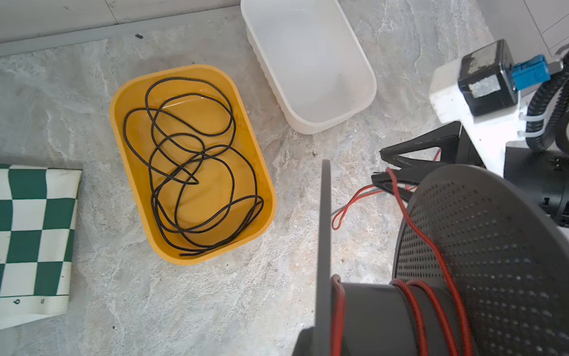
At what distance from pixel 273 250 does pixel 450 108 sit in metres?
0.323

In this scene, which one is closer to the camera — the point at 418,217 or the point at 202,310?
the point at 418,217

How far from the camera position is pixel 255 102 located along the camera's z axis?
0.480 m

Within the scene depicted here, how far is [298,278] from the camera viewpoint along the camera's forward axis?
0.427 metres

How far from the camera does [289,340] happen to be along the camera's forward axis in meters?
0.407

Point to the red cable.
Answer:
[445, 269]

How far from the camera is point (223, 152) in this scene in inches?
17.67

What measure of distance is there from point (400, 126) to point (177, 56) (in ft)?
1.341

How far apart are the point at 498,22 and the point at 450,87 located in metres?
0.699

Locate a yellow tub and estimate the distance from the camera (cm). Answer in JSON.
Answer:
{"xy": [117, 120], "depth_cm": 38.3}

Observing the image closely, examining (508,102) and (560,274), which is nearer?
(560,274)

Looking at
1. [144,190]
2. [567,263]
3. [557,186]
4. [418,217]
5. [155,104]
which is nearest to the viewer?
[567,263]

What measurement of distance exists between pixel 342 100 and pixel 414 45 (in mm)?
218

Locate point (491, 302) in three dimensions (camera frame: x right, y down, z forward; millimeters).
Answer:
(74, 41, 89)

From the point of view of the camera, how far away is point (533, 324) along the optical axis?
0.071m

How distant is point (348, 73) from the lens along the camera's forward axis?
1.652ft

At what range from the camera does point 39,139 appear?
1.396 ft

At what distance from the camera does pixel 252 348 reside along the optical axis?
1.310 ft

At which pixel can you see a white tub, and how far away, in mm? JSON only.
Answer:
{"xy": [360, 54], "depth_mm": 458}

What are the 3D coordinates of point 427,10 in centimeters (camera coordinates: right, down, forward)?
(31.8, -34.5, 58.3)
